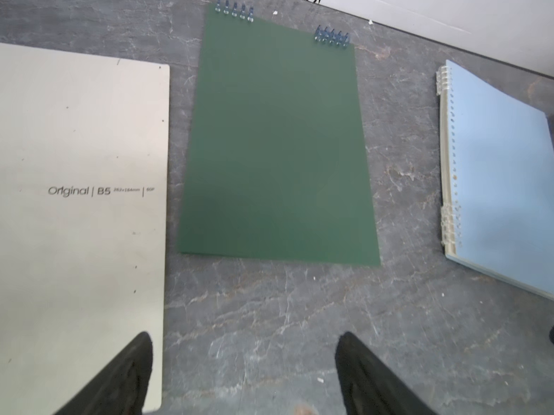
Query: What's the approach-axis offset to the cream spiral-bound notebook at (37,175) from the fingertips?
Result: about 10.7cm
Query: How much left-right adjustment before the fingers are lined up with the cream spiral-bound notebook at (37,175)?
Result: left: 15.7cm
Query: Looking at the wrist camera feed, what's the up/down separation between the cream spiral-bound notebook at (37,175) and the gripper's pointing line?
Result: up: 2.6cm
